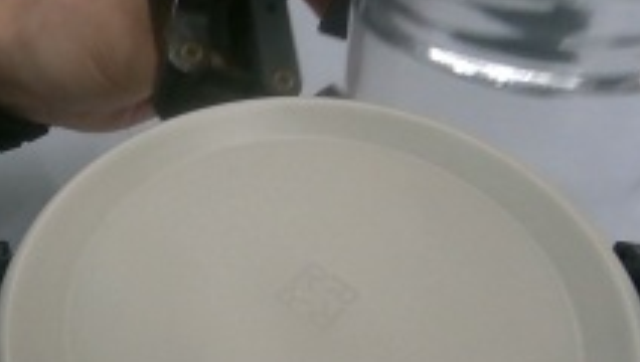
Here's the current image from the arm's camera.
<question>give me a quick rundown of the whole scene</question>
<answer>A large, pale round object with a raised rim takes up most of the frame, with dark gripper tips just showing at the left and right edges. Behind it, part of a hand is next to a dark piece of hardware with screws at the top left, and a shiny, see-through or metallic object is at the top right. The surface behind looks whitish grey, and the image is a bit blurry.</answer>
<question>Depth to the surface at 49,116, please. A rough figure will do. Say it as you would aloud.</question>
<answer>ten inches</answer>
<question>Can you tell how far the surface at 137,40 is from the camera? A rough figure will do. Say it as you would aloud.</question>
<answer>eight inches</answer>
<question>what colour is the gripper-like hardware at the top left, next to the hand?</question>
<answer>Black or dark grey</answer>
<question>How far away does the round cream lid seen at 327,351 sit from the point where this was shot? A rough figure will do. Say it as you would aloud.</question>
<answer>three inches</answer>
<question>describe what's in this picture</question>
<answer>A round cream lid or shallow dish with a faint square emblem fills most of the view, with a hand, some dark hardware and a shiny clear or metallic object behind it.</answer>
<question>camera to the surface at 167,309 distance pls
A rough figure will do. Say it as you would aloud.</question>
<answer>three inches</answer>
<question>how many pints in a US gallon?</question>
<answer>8 pints</answer>
